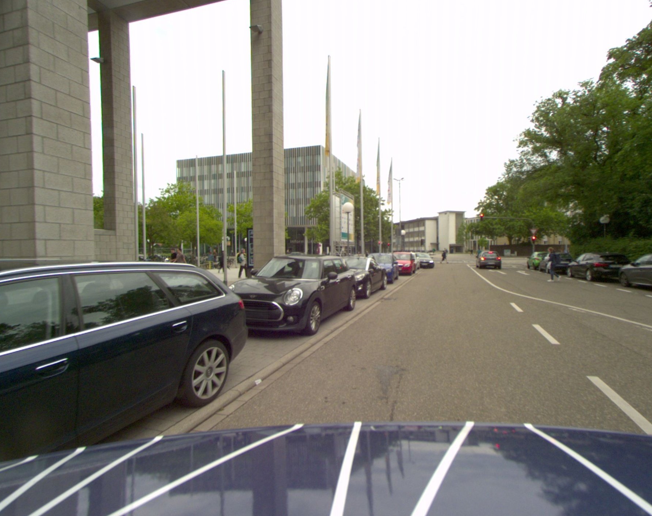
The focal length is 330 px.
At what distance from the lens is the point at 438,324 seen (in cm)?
738

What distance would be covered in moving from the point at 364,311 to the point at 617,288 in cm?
1243

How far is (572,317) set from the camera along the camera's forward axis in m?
7.43

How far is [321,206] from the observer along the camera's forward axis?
142 feet

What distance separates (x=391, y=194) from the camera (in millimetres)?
29298

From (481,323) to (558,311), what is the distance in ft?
8.98

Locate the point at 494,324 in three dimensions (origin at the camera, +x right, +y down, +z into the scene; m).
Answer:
(3.85, 1.51, 7.20)

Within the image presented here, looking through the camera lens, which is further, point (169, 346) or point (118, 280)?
point (118, 280)

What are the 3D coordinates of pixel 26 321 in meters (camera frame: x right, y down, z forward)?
(-1.88, 0.40, 2.31)

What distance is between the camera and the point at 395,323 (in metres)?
7.73

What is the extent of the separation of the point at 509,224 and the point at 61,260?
224ft

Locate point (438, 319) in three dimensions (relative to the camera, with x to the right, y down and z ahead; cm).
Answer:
(280, 150, 789)

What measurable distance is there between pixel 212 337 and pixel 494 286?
549 inches

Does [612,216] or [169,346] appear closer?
[169,346]

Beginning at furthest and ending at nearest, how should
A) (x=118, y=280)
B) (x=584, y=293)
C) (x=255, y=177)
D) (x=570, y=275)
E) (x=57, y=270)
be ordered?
(x=570, y=275)
(x=584, y=293)
(x=255, y=177)
(x=57, y=270)
(x=118, y=280)

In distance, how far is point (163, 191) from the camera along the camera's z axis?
52.9 meters

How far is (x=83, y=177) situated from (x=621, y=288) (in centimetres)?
1817

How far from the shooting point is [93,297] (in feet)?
8.90

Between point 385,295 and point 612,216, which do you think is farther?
point 612,216

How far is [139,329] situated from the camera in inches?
129

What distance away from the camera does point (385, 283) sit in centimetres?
1322

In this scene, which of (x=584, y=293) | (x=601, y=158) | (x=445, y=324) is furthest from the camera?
(x=601, y=158)

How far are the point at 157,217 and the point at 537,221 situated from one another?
60892 mm
